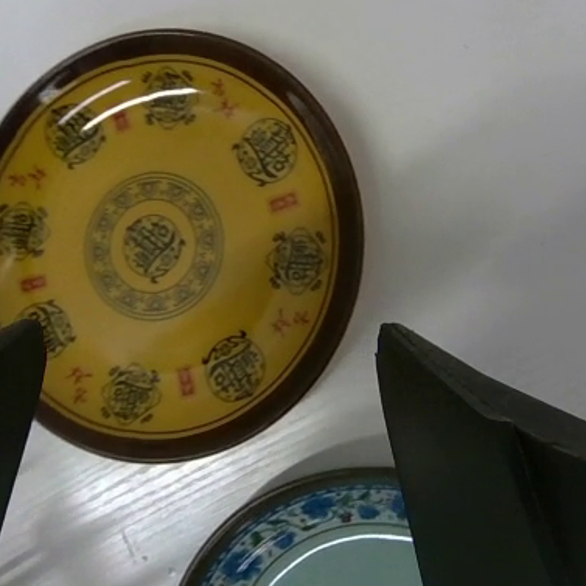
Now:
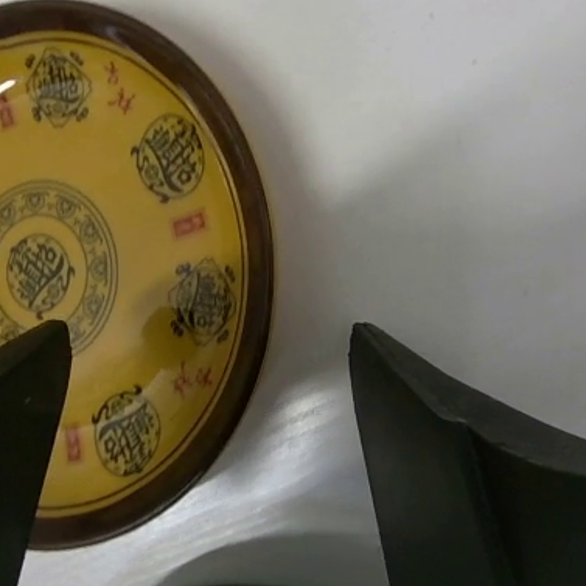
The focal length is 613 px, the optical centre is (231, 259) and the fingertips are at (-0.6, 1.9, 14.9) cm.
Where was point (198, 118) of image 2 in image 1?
[293, 120]
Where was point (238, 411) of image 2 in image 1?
[335, 340]
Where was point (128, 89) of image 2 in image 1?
[231, 99]
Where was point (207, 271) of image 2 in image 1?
[300, 237]
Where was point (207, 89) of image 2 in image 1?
[303, 97]
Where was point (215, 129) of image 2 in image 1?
[309, 128]
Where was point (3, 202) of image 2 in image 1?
[119, 190]
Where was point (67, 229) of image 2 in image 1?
[178, 209]
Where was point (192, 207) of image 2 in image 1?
[285, 189]
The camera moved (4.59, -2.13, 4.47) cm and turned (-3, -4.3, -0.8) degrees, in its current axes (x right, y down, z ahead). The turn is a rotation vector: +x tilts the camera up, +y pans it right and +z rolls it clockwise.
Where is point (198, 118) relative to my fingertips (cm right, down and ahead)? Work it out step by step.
In image 1: (293, 120)
Lens distortion: small
With the camera's turn undone = (293, 120) rotated by (3, 4.3, 0.8) degrees = (343, 85)
Parallax in x = 343 - 198 = 145 px
Pixels from centre = 343 - 231 = 112 px
Depth = (focal length * move right - pixels from centre * move ahead) / parallax = (613 * 4.59 - 112 * 4.47) / 145 = (2813.67 - 500.64) / 145 = 2313.03 / 145 = 16.0 cm
Right of the camera = (x - centre x) * depth / focal length = (198 - 231) * 16.0 / 613 = -0.9 cm
Down from the camera = (y - centre y) * depth / focal length = (118 - 259) * 16.0 / 613 = -3.7 cm
From the fingertips = (right, down, depth) - fingertips = (-0.9, -3.7, 16.0) - (-0.6, 1.9, 14.9) = (-0.3, -5.6, 1.1) cm
Between the fingers? no
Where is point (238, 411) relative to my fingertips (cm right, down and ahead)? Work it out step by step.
In image 1: (335, 340)
Lens distortion: small
With the camera's turn undone = (335, 340) rotated by (3, 4.3, 0.8) degrees = (381, 310)
Parallax in x = 381 - 238 = 143 px
Pixels from centre = 381 - 231 = 150 px
Depth = (focal length * move right - pixels from centre * move ahead) / parallax = (613 * 4.59 - 150 * 4.47) / 143 = (2813.67 - 670.5) / 143 = 2143.17 / 143 = 15.0 cm
Right of the camera = (x - centre x) * depth / focal length = (238 - 231) * 15.0 / 613 = 0.2 cm
Down from the camera = (y - centre y) * depth / focal length = (411 - 259) * 15.0 / 613 = 3.7 cm
From the fingertips = (right, down, depth) - fingertips = (0.2, 3.7, 15.0) - (-0.6, 1.9, 14.9) = (0.8, 1.8, 0.1) cm
Between the fingers? maybe
